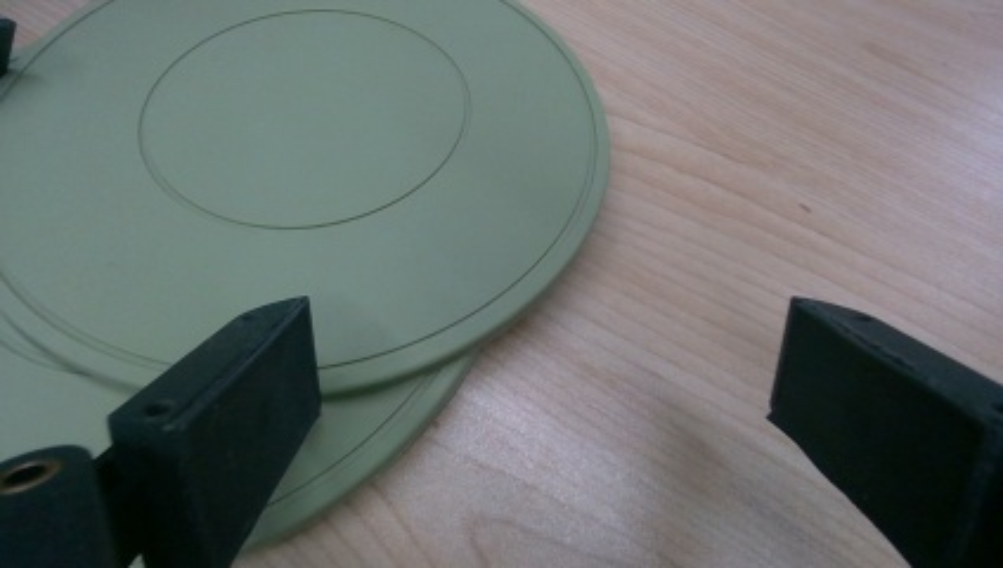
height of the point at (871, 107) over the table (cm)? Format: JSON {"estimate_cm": 0.0}
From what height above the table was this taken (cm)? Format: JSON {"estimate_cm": 11.3}
